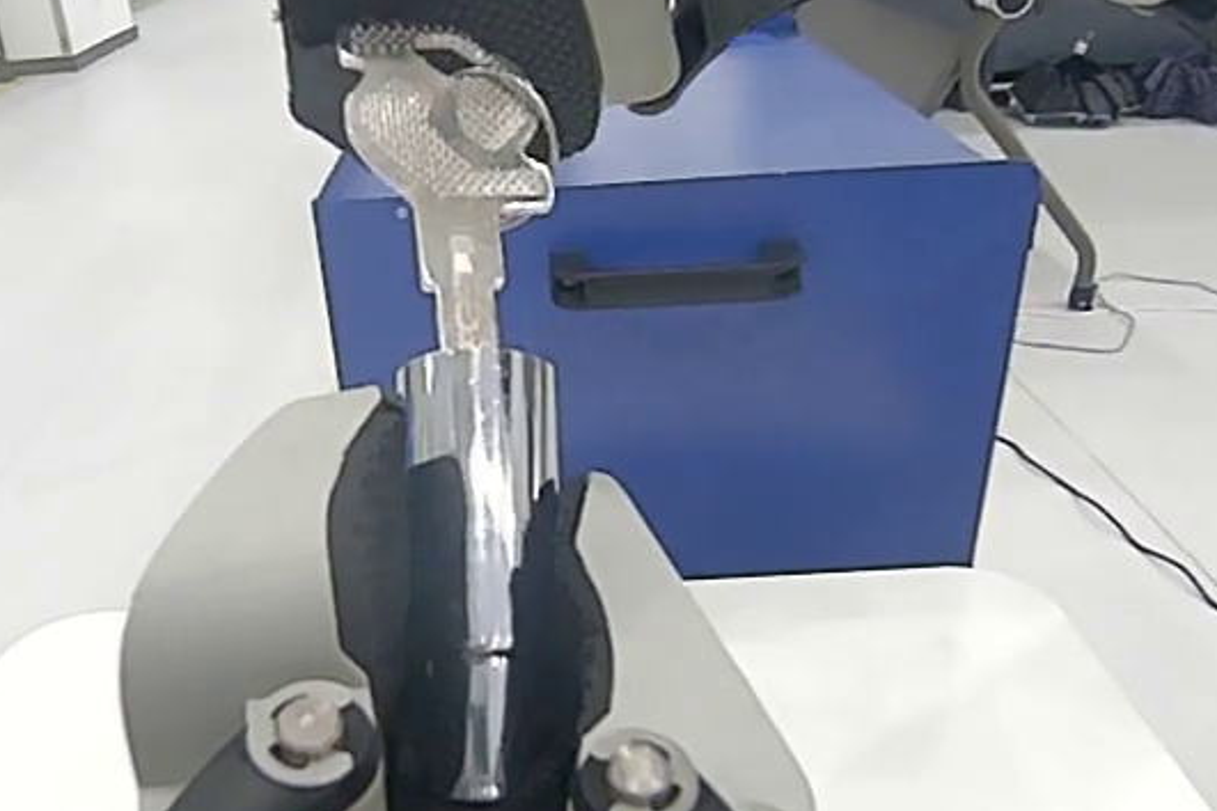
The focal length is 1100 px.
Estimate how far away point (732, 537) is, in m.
0.700
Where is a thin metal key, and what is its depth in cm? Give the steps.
Location: (438, 120)
Edges: (404, 197), (553, 132)
Span in pixels = √((553 − 404)² + (197 − 132)²) = 163 px
True span ≈ 2.2 cm
Depth = focal length × true span / span in pixels = 1100 × 2.2 / 163 = 14.8 cm
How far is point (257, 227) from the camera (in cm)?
327.3
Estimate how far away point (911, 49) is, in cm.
224.6
